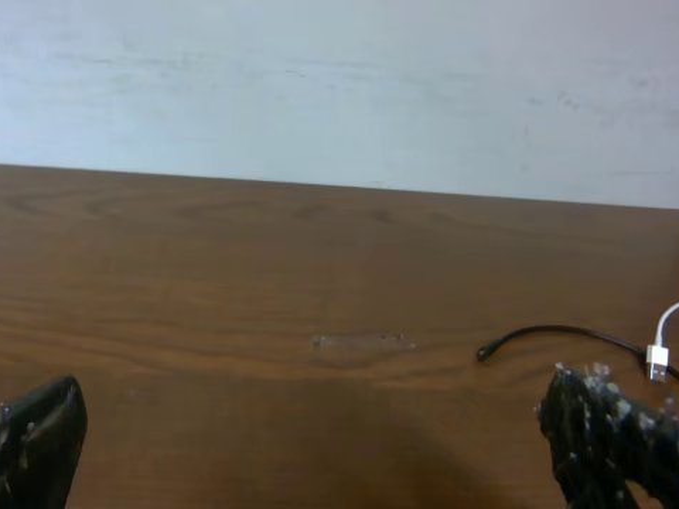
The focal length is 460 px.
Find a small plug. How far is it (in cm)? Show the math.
Location: (658, 354)
Edge pixels: (657, 345), (657, 381)
Span in the image = 381 − 345 = 36 px
Real span ≈ 2.7 cm
Depth = focal length × real span / span in the image = 460 × 2.7 / 36 = 34.5 cm
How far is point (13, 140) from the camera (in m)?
0.60
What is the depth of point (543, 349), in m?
0.37
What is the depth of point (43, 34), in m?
0.53
